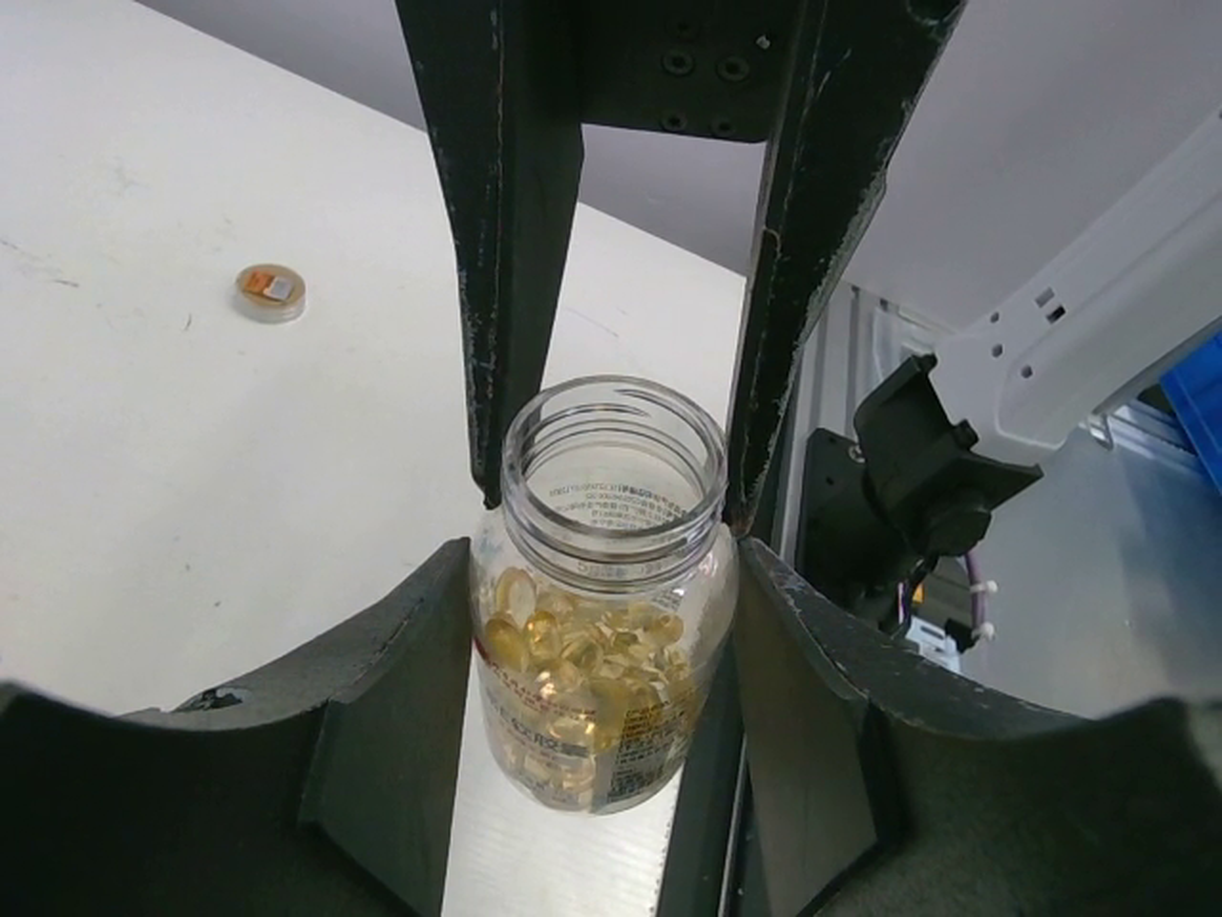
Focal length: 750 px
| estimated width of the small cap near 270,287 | 1.4 inches |
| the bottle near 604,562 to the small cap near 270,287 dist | 16.2 inches |
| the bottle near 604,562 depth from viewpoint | 4.6 inches |
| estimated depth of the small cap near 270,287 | 17.7 inches |
